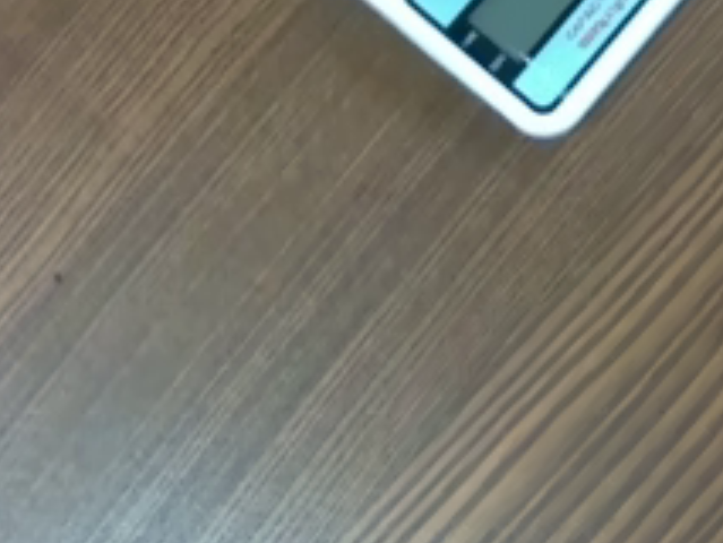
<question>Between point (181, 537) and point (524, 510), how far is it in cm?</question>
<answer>10.2 cm</answer>
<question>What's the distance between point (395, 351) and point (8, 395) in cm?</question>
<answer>11.7 cm</answer>
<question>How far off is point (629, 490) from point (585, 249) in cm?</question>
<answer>7.3 cm</answer>
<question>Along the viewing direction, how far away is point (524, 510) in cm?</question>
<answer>32.6 cm</answer>
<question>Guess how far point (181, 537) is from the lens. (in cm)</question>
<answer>34.7 cm</answer>
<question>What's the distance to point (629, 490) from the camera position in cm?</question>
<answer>32.0 cm</answer>
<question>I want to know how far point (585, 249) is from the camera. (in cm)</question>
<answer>32.6 cm</answer>
